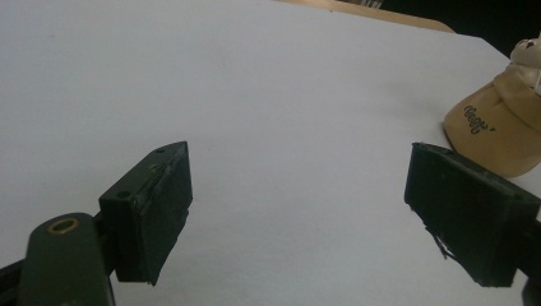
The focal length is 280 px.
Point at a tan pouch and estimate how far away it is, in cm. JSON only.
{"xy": [493, 123], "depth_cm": 23.3}
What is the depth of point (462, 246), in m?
0.075
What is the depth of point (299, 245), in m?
0.154
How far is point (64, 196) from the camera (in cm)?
13.1
